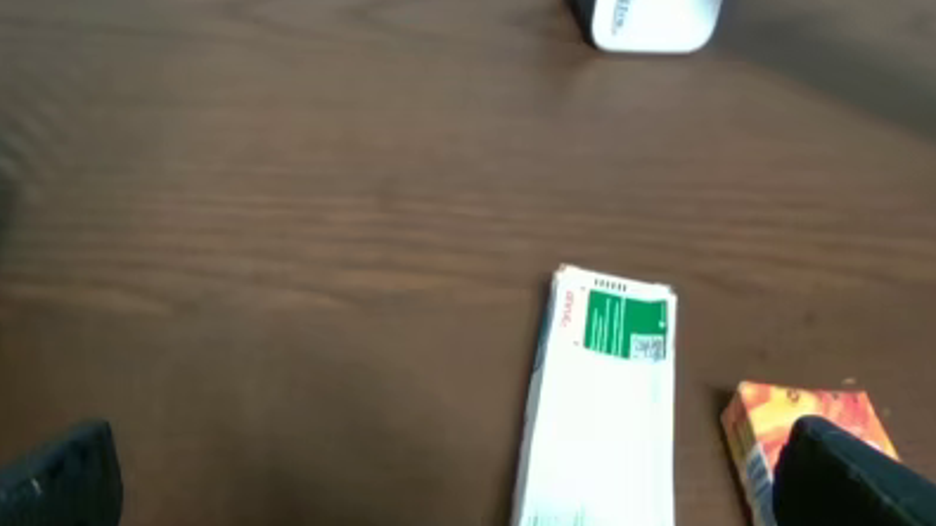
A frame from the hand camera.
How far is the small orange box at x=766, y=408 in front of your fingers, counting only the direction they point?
152 mm
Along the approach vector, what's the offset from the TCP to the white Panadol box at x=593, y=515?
110 mm
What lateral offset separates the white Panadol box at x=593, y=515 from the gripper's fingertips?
Right 49 mm
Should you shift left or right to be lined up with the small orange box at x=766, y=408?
Right
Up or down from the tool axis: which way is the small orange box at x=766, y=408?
Down
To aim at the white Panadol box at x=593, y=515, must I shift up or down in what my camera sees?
Down
